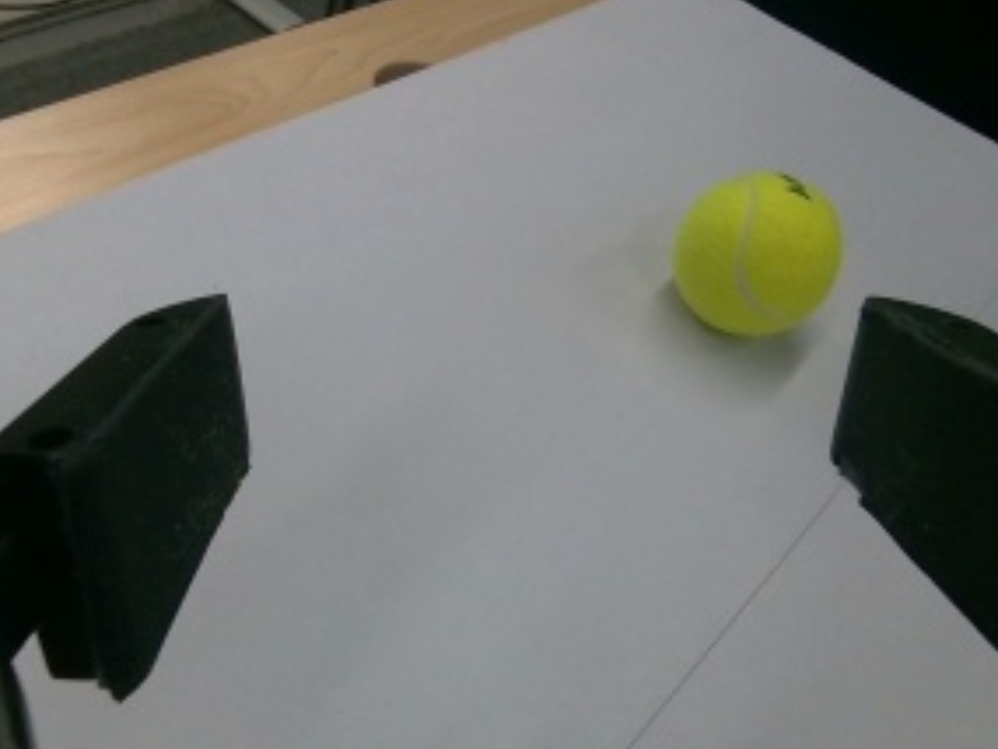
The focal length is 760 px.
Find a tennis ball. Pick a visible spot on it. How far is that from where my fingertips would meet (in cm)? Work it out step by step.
Where the fingertips would meet: at (527, 373), depth ≈ 10.8 cm
Tennis ball: at (758, 246), depth ≈ 28.6 cm
Forward = object depth − fingertip depth = 28.6 − 10.8 = 17.8 cm
Right of the fingertips ≈ 9.5 cm
Down from the fingertips ≈ -5.6 cm
Distance = √(forward² + right² + down²) = √(17.8² + 9.5² + (-5.6)²) = 20.9 cm
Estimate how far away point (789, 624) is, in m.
0.253
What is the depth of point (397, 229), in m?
0.341
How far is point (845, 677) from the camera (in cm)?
24.5
